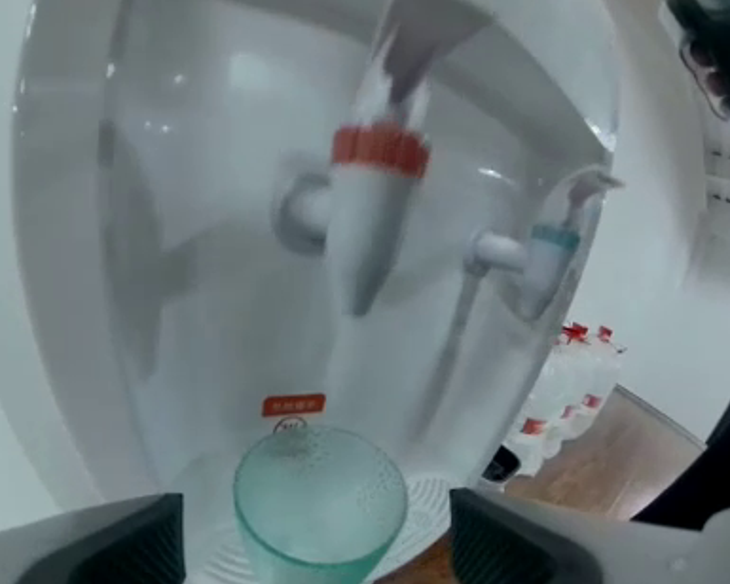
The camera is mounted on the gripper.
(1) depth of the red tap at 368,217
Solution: 0.072 metres.
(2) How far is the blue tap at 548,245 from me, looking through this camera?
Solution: Roughly 0.124 metres.
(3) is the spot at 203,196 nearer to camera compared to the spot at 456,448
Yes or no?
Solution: Yes.
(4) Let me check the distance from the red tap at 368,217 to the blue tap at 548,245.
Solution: approx 0.097 metres
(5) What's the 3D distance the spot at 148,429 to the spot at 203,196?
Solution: Close to 0.094 metres.
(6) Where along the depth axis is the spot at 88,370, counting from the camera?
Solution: Approximately 0.069 metres.
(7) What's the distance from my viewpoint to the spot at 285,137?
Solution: It's 0.093 metres away.
